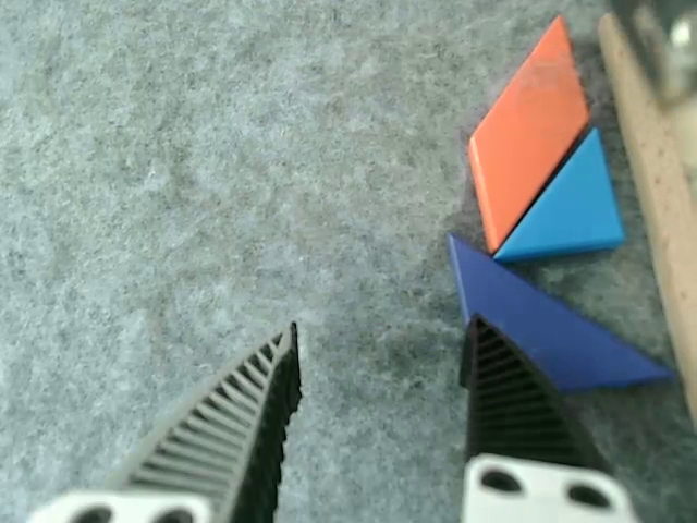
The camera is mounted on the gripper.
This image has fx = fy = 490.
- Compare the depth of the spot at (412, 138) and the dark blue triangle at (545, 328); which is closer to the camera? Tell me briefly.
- I'd say the dark blue triangle at (545, 328).
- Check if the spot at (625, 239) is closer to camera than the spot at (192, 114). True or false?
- true
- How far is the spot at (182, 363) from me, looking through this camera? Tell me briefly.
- Approximately 6.5 inches.
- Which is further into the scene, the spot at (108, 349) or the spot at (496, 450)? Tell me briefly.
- It's the spot at (108, 349).
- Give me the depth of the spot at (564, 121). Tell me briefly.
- I'd say 5.6 inches.
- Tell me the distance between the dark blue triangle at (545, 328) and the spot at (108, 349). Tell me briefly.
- They're about 5.6 inches apart.
